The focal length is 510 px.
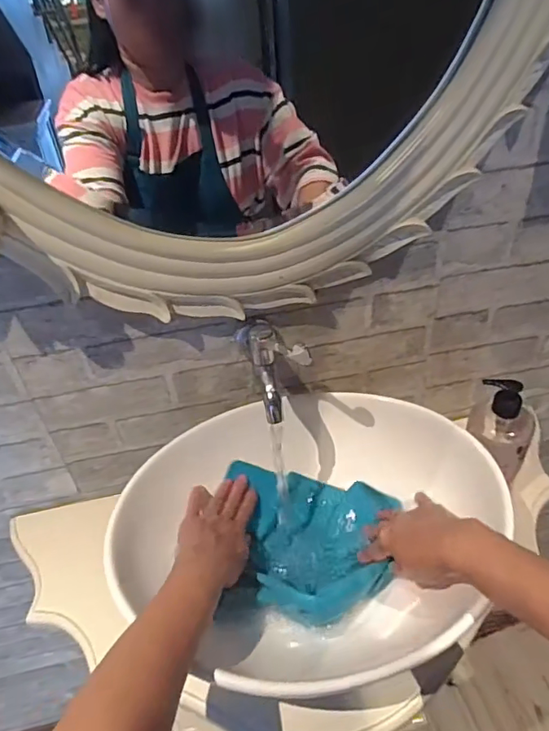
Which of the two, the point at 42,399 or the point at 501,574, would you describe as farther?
the point at 42,399

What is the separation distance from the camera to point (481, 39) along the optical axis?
441 mm

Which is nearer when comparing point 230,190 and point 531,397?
point 531,397

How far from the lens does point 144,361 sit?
0.582 meters

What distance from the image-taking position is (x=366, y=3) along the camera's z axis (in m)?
0.799

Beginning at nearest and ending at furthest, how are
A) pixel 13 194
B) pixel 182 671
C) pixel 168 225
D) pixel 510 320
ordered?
pixel 182 671 < pixel 13 194 < pixel 510 320 < pixel 168 225

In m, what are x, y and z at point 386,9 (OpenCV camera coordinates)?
(0.175, -0.557, 0.793)

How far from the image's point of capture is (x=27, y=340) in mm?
538

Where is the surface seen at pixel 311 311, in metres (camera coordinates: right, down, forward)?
(0.044, -0.064, 0.600)

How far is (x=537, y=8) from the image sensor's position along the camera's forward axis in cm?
42.4

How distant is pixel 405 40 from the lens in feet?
2.621

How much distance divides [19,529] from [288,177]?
731 millimetres

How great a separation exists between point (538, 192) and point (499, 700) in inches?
44.53

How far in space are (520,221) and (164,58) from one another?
26.38 inches

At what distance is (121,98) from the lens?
918 millimetres

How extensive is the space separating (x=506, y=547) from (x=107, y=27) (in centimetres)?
100.3

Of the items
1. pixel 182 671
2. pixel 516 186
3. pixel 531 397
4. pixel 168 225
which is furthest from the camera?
pixel 168 225

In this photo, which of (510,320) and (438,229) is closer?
(438,229)

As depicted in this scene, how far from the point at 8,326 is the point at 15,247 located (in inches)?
4.17

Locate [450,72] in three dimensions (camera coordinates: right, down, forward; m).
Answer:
(0.162, -0.269, 0.465)

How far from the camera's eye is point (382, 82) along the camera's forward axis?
0.821 meters

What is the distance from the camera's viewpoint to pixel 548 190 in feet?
1.827

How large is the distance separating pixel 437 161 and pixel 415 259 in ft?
0.400
